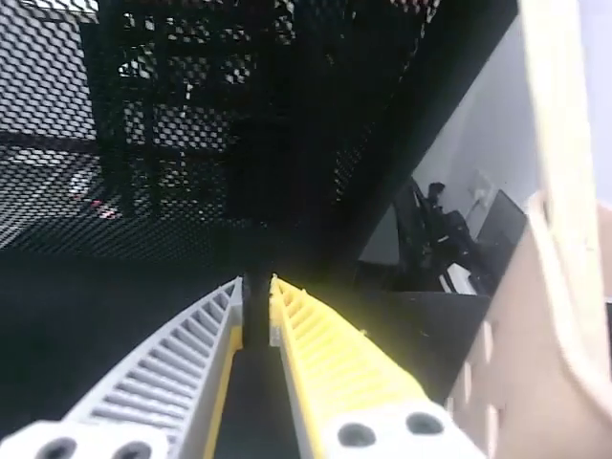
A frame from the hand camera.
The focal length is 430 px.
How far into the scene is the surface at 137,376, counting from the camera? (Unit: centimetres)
About 8.7 cm.

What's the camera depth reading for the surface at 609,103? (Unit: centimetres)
About 61.9 cm.

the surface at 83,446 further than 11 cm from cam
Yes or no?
No.

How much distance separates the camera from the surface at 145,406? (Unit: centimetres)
About 8.1 cm.

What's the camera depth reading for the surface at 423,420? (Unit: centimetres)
About 7.7 cm.

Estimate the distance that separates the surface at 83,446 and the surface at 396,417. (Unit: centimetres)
About 5.1 cm.

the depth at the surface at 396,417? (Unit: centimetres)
About 7.6 cm.

